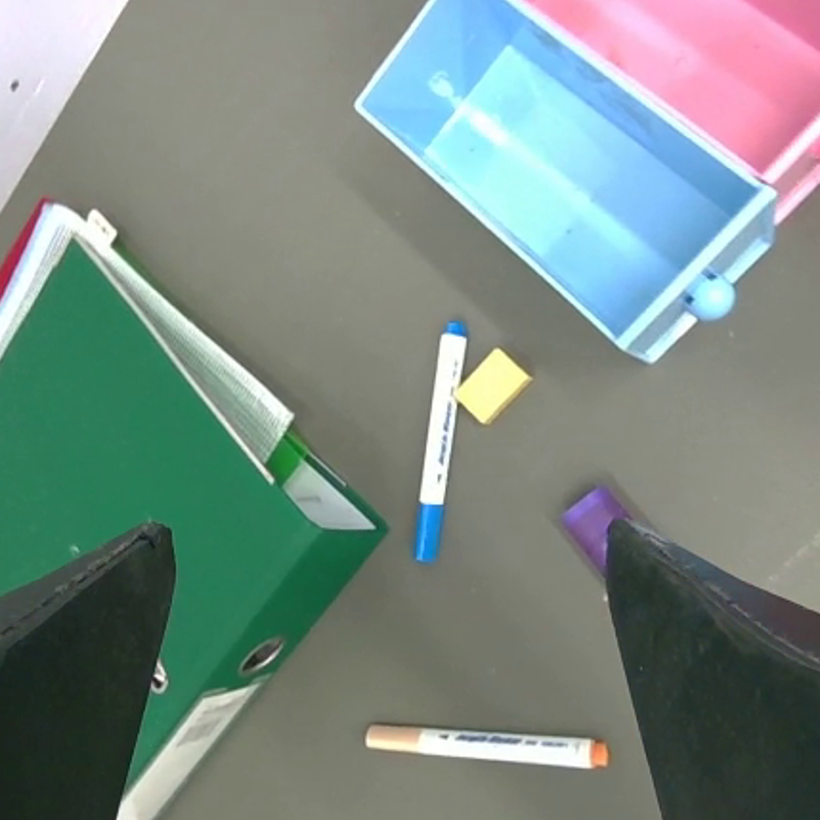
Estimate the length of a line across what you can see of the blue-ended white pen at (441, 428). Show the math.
True span ~ 12.4 cm
Opposite edges: (423, 561), (456, 321)
Span in pixels = sqrt((456 - 423)**2 + (561 - 321)**2) = 242 px
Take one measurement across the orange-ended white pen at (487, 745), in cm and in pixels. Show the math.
True span ~ 12.3 cm
Opposite edges: (365, 736), (607, 755)
Span in pixels = sqrt((607 - 365)**2 + (755 - 736)**2) = 243 px
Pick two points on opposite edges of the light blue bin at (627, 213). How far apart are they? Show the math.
True span ~ 18.0 cm
Opposite edges: (398, 46), (732, 294)
Span in pixels = sqrt((732 - 398)**2 + (294 - 46)**2) = 416 px
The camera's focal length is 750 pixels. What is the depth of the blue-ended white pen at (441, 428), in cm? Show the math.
Distance from the camera = focal length * true span / span in pixels = 750 * 12.4 / 242 = 38.4 cm
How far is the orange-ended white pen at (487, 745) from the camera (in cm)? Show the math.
Distance from the camera = focal length * true span / span in pixels = 750 * 12.3 / 243 = 38.0 cm
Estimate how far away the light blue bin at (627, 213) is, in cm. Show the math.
Distance from the camera = focal length * true span / span in pixels = 750 * 18.0 / 416 = 32.5 cm
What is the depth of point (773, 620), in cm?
9.3
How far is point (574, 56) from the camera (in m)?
0.299
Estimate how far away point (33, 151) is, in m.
0.523
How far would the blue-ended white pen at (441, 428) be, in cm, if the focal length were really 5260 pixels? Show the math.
Distance from the camera = focal length * true span / span in pixels = 5260 * 12.4 / 242 = 269.5 cm
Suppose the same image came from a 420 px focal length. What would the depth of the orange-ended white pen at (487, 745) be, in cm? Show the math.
Distance from the camera = focal length * true span / span in pixels = 420 * 12.3 / 243 = 21.3 cm
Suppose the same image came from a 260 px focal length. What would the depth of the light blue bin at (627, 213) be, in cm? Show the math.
Distance from the camera = focal length * true span / span in pixels = 260 * 18.0 / 416 = 11.2 cm
